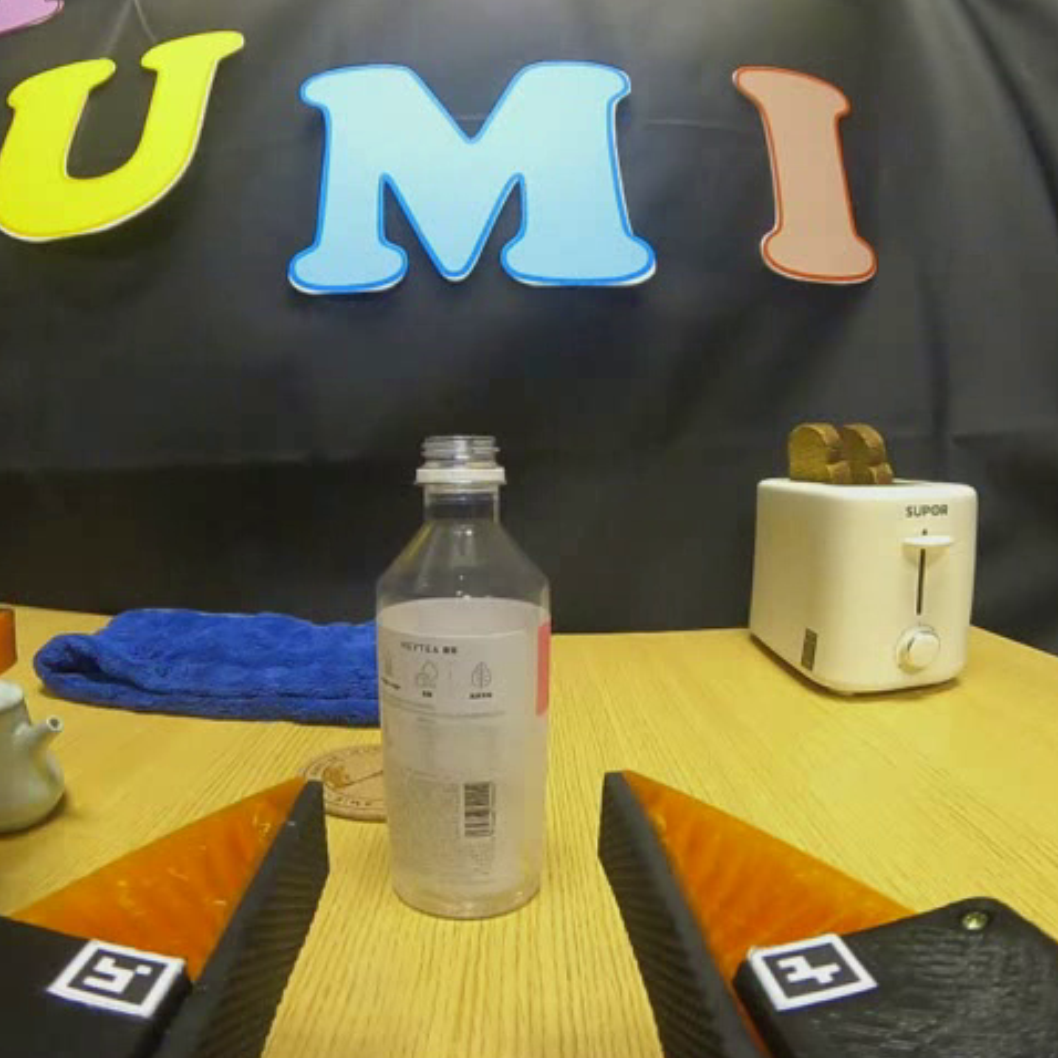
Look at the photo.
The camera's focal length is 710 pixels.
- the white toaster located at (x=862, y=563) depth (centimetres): 41.0
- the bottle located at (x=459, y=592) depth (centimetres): 21.0
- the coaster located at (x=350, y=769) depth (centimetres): 36.0
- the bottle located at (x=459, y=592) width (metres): 0.053
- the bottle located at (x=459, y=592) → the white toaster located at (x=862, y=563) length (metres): 0.329
